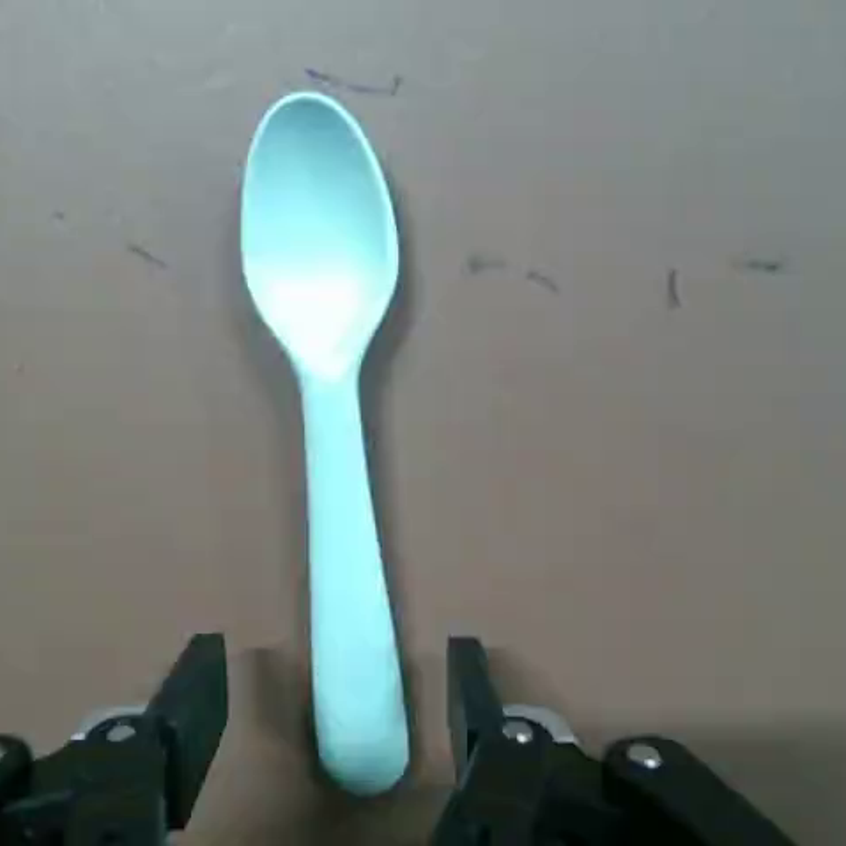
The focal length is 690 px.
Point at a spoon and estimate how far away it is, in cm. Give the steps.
Location: (317, 216)
Edges: (316, 94), (330, 773)
Apparent size = sqrt((330 - 316)^2 + (773 - 94)^2) = 679 px
Actual size: about 14.7 cm
Distance = focal length * actual size / apparent size = 690 * 14.7 / 679 = 14.9 cm
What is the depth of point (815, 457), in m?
0.146
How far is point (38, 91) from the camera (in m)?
0.149
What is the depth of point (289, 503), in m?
0.158
